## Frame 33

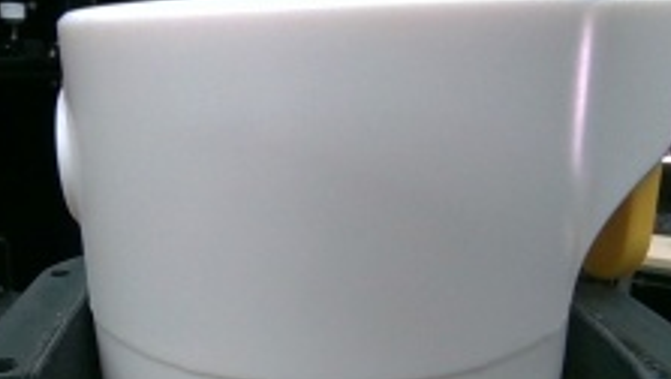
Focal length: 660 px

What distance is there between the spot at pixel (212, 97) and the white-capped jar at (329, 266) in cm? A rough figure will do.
2 cm
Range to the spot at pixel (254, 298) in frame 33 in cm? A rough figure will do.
6 cm
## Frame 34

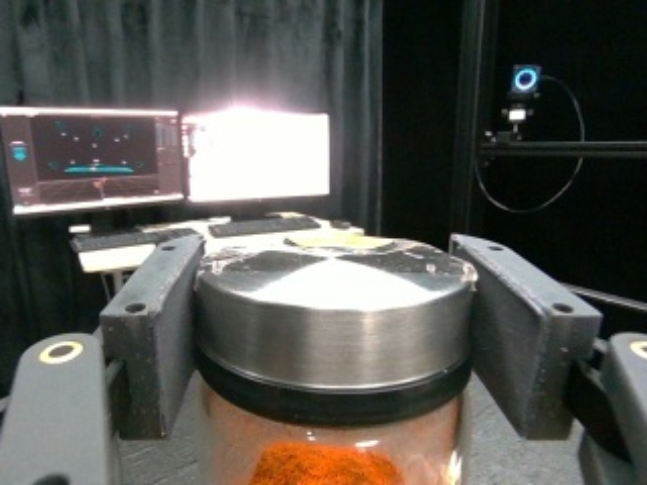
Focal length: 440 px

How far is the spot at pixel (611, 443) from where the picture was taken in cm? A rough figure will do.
7 cm
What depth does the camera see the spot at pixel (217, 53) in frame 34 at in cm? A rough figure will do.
177 cm
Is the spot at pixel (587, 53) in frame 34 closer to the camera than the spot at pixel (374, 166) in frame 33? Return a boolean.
false
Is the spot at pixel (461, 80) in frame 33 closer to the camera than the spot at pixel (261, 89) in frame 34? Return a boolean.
true
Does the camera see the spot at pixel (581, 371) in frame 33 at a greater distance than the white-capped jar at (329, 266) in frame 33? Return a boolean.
true
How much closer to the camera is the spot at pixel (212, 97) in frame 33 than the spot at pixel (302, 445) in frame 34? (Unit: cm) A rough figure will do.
2 cm
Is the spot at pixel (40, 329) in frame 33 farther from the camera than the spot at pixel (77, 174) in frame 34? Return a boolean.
false
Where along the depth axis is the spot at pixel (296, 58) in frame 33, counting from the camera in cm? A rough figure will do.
5 cm
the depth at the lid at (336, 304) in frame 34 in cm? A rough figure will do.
7 cm
